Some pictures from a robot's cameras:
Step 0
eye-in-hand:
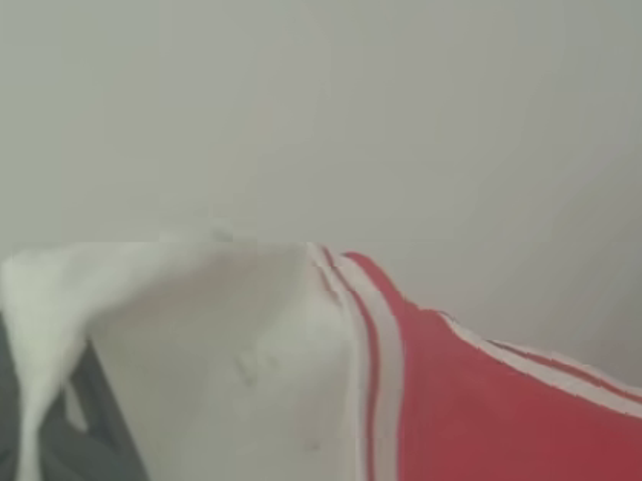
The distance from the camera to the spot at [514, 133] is 33.7 cm.
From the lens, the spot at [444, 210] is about 32.8 cm away.
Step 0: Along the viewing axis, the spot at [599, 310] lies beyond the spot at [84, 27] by 11.3 cm.
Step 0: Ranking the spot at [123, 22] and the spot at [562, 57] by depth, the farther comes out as the spot at [562, 57].
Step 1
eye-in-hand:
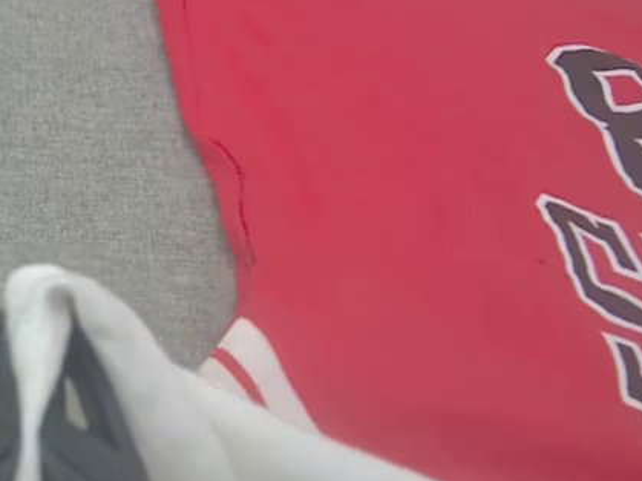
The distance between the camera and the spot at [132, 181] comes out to 20.2 cm.
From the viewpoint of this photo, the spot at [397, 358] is 18.9 cm away.
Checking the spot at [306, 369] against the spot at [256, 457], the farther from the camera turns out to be the spot at [306, 369].
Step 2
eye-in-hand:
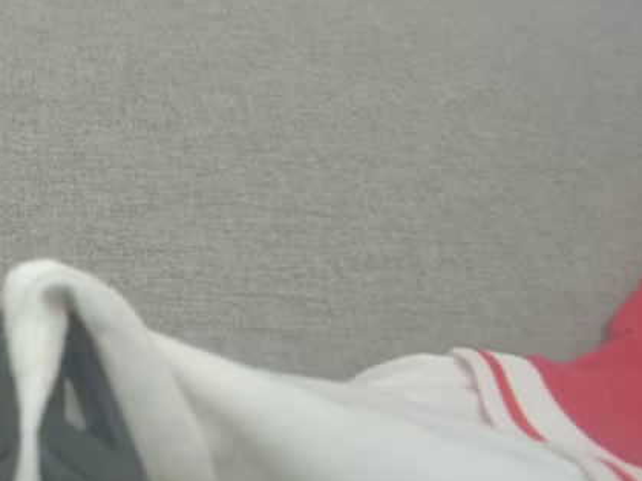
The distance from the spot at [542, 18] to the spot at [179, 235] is 27.8 cm.
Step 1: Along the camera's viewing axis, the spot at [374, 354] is 18.7 cm out.
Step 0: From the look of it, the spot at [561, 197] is 35.1 cm from the camera.
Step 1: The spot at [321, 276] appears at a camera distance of 19.9 cm.
